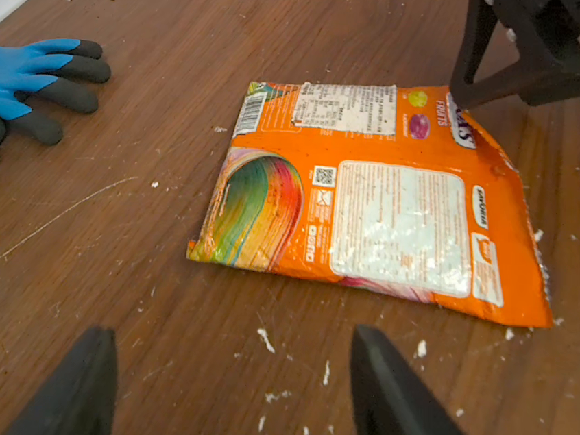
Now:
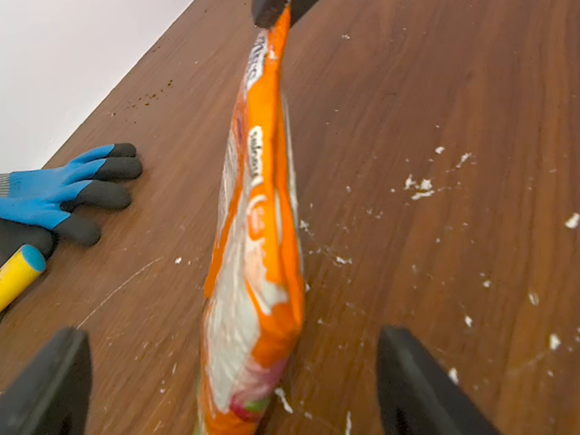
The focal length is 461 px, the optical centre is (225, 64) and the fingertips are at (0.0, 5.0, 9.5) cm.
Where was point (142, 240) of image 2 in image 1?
[112, 153]
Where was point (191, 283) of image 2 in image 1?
[170, 211]
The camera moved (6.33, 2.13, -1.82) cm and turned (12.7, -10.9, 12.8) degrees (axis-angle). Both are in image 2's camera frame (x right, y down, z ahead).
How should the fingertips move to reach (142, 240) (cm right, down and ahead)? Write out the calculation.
In image 1: (112, 153)
Lens distortion: small
With the camera's turn undone = (112, 153) rotated by (-12.7, 10.9, -12.8) degrees = (232, 276)
Disparity in x = 232 - 142 = 90 px
Pixels from centre = 232 - 225 = 7 px
Depth = (focal length * move right - pixels from centre * move ahead) / disparity = (461 * 6.33 - 7 * (-1.82)) / 90 = (2918.13 - (-12.74)) / 90 = 2930.87 / 90 = 32.6 cm
Right of the camera: about -5.9 cm
Down from the camera: about 11.6 cm
Offset = (right, down, depth) - fingertips = (-5.9, 11.6, 32.6) - (0.0, 5.0, 9.5) = (-5.9, 6.6, 23.1) cm
Is that point where the fingertips would close? no
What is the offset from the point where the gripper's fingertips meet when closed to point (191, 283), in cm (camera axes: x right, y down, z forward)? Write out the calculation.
In image 1: (170, 211)
Lens distortion: small
With the camera's turn undone = (170, 211) rotated by (-12.7, 10.9, -12.8) degrees = (306, 334)
Disparity in x = 306 - 191 = 115 px
Pixels from centre = 306 - 225 = 81 px
Depth = (focal length * move right - pixels from centre * move ahead) / disparity = (461 * 6.33 - 81 * (-1.82)) / 115 = (2918.13 - (-147.42)) / 115 = 3065.55 / 115 = 26.7 cm
Right of the camera: about -2.0 cm
Down from the camera: about 11.8 cm
Offset = (right, down, depth) - fingertips = (-2.0, 11.8, 26.7) - (0.0, 5.0, 9.5) = (-2.0, 6.8, 17.2) cm
Is that point where the fingertips would close? no
